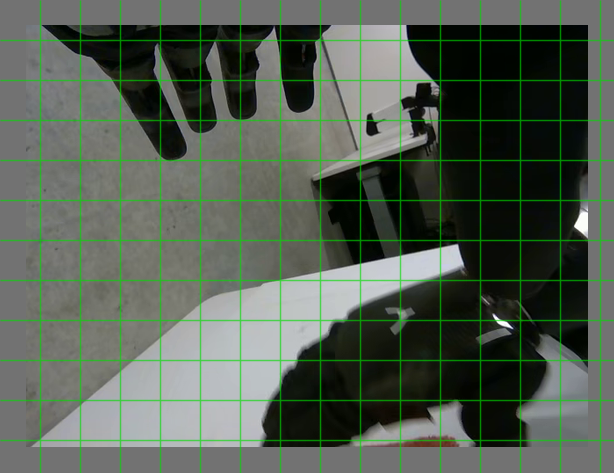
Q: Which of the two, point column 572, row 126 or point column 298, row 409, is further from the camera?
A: point column 298, row 409
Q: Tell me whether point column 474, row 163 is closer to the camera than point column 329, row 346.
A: yes
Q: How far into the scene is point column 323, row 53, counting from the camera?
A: 1937 millimetres
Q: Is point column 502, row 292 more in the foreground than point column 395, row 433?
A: yes
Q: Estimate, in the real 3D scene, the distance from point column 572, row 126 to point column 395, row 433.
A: 295 millimetres
